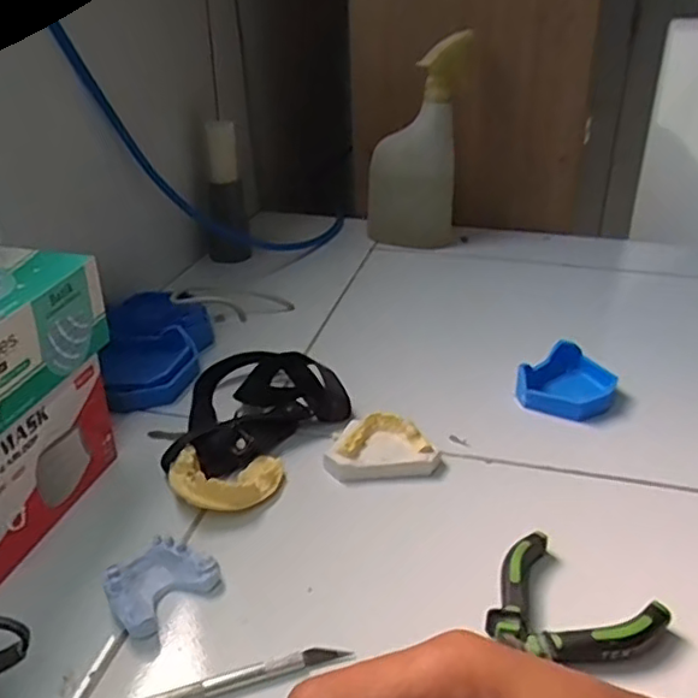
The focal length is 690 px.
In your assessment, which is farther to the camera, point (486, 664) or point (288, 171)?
point (288, 171)

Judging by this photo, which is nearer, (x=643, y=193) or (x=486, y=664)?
(x=486, y=664)

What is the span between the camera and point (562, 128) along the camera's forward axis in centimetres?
79.8

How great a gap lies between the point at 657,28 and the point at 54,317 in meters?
1.307

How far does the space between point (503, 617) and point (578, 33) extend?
63.0 cm

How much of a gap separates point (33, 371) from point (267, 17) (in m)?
0.590

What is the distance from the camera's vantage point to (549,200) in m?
0.855

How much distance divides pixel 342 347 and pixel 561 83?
410mm

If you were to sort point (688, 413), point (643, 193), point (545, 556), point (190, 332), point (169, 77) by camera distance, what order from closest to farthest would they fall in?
point (545, 556) < point (190, 332) < point (169, 77) < point (688, 413) < point (643, 193)

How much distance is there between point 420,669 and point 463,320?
704mm

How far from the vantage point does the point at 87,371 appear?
1.450 ft

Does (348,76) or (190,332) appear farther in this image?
(348,76)

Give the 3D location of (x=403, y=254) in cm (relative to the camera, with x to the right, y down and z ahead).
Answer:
(6.8, -11.7, 86.1)

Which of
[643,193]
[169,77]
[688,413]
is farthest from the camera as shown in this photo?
[643,193]

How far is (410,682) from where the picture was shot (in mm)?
202

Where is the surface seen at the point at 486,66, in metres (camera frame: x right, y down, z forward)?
(0.158, -0.324, 0.797)

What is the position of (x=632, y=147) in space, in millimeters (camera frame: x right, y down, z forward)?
(618, -440, 1514)

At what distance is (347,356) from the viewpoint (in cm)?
92.6

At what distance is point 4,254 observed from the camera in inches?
16.94

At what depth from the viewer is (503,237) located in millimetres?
868

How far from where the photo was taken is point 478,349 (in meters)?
0.898

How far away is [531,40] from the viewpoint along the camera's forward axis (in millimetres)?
765

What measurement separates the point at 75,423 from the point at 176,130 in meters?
0.446
